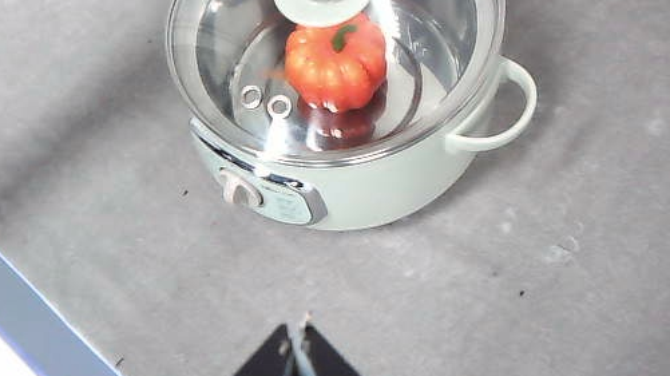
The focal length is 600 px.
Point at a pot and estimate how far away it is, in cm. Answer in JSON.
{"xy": [286, 158], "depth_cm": 39.3}
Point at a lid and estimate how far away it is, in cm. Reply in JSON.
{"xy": [363, 84], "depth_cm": 46.6}
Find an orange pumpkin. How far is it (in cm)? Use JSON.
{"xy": [333, 63], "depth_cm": 45.5}
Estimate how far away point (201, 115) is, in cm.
41.7
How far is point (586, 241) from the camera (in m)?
0.481
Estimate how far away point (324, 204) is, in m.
0.433
